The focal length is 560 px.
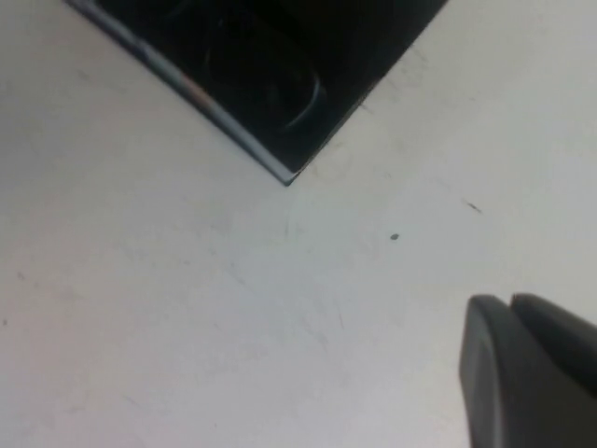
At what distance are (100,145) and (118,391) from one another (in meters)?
0.131

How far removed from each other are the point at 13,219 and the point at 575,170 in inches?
12.26

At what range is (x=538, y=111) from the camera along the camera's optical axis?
1.090 ft

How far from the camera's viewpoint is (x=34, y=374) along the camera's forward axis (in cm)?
29.2

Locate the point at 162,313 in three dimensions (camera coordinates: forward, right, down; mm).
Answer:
(302, -71, 41)

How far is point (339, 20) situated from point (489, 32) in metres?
0.104

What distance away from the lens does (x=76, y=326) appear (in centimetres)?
29.5

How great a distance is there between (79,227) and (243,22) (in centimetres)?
13.5

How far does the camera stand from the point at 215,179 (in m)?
0.312

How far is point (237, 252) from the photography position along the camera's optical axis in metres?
0.309

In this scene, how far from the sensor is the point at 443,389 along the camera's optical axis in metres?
0.313

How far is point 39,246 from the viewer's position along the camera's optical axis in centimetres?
29.7

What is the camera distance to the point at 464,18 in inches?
13.16

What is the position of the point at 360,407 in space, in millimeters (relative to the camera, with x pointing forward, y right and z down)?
(307, 34, 93)

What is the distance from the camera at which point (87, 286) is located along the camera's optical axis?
0.978 ft

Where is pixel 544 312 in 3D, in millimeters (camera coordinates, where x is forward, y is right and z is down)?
(108, 47, 14)

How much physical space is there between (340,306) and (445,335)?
6.1 centimetres

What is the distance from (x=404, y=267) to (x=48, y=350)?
7.63 inches
